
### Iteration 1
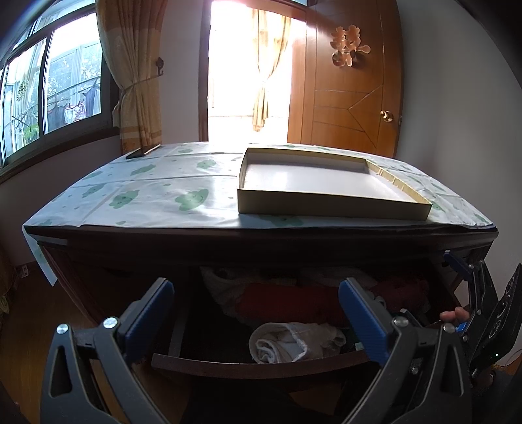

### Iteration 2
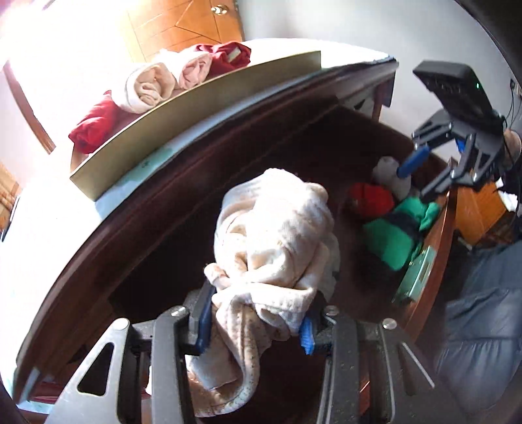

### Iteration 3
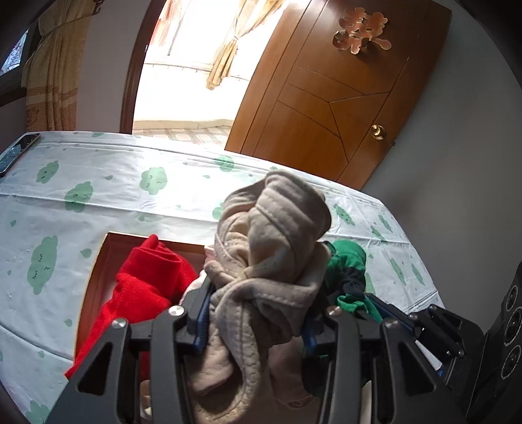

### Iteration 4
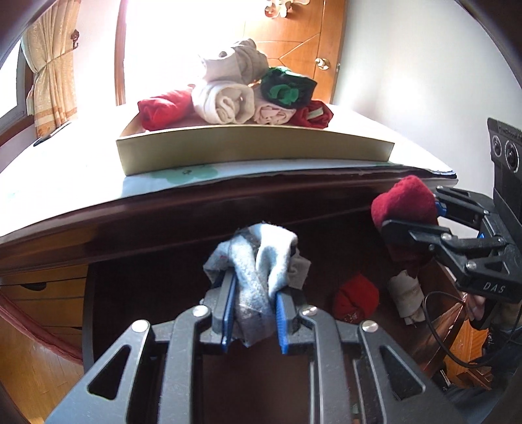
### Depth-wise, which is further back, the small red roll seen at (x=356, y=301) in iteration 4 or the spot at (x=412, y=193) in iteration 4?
The small red roll seen at (x=356, y=301) in iteration 4

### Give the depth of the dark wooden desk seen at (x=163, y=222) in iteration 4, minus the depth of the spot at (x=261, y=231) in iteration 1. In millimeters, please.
-66 mm

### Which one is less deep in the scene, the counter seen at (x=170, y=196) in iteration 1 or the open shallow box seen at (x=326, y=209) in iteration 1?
The open shallow box

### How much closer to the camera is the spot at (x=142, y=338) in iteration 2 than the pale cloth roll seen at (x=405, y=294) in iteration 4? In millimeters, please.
167 mm

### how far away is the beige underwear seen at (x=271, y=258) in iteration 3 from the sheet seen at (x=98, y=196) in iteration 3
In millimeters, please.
247 mm

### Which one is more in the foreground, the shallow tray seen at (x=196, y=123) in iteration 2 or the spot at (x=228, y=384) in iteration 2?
The spot at (x=228, y=384) in iteration 2

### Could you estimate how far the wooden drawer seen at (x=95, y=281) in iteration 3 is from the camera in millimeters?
121 mm

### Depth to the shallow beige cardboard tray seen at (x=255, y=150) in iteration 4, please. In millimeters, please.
144 mm

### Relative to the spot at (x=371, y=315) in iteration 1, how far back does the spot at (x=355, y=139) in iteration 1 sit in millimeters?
871 mm

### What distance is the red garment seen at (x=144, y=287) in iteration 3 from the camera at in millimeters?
117 mm

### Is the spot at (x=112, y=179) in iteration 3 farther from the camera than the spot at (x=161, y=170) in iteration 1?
No

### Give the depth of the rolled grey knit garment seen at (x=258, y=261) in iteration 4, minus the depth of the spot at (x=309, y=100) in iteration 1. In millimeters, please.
-1048 mm

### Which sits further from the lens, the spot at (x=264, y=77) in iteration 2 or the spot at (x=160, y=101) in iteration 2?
The spot at (x=160, y=101) in iteration 2

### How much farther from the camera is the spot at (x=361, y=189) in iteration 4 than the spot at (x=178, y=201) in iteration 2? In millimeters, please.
38 mm

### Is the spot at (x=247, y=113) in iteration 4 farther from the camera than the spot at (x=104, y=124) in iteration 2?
Yes

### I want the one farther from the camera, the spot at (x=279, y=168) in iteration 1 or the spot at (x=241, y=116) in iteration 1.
The spot at (x=241, y=116) in iteration 1

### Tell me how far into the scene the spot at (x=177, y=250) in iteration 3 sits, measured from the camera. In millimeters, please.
182 mm

